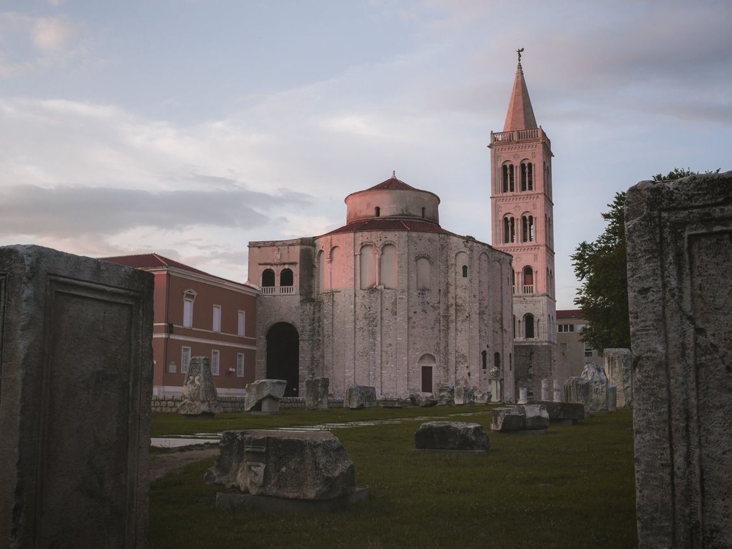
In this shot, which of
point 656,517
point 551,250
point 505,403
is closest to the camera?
point 656,517

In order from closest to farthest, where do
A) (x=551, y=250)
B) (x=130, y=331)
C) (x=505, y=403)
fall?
(x=130, y=331) < (x=505, y=403) < (x=551, y=250)

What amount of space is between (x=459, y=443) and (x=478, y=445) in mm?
244

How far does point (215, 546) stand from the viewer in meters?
5.14

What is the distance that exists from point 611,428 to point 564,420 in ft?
5.83

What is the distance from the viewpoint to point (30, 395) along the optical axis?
4063 millimetres

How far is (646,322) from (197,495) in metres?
4.56

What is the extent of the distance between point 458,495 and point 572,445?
186 inches

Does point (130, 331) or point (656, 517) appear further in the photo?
point (130, 331)

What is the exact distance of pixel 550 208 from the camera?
67759 mm

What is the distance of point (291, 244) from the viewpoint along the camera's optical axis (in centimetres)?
4951

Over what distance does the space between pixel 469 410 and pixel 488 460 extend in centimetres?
1813

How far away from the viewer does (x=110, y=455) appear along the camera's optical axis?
15.2 feet

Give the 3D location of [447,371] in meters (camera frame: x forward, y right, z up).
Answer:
(45.30, 4.71, -5.57)

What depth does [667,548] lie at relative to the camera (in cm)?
366

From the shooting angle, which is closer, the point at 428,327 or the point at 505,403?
the point at 505,403

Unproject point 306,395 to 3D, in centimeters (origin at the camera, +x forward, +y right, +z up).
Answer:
(2829, -213, -436)

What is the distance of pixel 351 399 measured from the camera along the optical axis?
2644cm

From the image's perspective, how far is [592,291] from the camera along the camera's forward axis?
30149 mm

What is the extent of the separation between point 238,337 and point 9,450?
43258 mm

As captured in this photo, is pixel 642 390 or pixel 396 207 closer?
pixel 642 390

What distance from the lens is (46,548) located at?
4.17 meters

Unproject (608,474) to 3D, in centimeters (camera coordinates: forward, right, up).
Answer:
(818, 252, -207)
